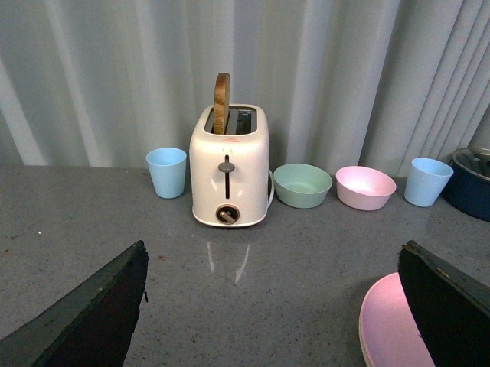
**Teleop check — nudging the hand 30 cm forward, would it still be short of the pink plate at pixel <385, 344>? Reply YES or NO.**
NO

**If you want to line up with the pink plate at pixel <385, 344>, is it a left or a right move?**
right

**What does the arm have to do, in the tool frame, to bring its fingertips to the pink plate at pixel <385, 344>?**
15.8 cm right, 27.1 cm down and 14.0 cm forward

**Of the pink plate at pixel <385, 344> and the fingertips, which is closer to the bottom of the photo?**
the pink plate at pixel <385, 344>

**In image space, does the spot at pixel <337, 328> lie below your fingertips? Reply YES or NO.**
YES

